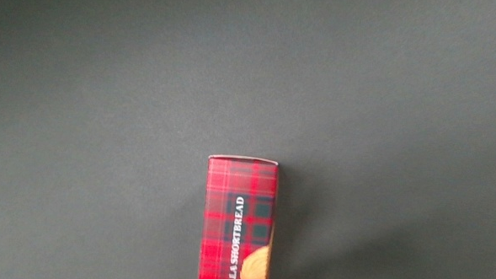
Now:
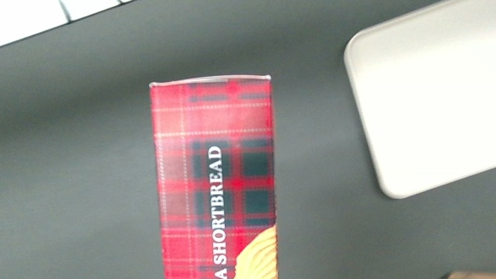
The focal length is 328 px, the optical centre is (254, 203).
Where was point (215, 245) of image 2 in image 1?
moved
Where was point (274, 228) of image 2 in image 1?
moved
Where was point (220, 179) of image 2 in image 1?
moved
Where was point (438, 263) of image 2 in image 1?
out of view
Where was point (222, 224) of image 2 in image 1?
moved
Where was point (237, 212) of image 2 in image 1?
moved
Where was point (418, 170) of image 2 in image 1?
out of view
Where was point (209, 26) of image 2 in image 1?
out of view
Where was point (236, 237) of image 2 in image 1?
moved
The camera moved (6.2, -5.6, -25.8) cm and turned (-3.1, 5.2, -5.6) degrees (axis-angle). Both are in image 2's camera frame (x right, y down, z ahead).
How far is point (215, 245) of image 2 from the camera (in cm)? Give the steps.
Same point in image 1: it moved, so can't triangulate
Depth ≈ 11.2 cm
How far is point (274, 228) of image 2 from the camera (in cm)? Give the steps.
Same point in image 1: it moved, so can't triangulate
Depth ≈ 11.1 cm
